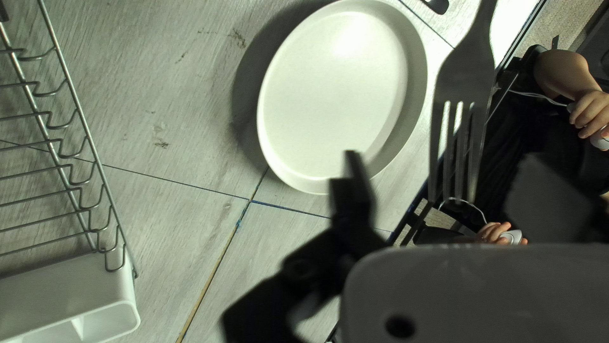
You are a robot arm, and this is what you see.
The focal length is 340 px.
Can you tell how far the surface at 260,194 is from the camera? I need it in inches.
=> 18.2 in.
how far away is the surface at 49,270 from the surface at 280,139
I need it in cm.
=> 28.5 cm.
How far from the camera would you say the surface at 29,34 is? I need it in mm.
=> 280 mm.
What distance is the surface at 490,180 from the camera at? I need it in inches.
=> 38.2 in.
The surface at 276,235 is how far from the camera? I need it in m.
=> 0.509 m.
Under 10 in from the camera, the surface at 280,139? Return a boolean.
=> False
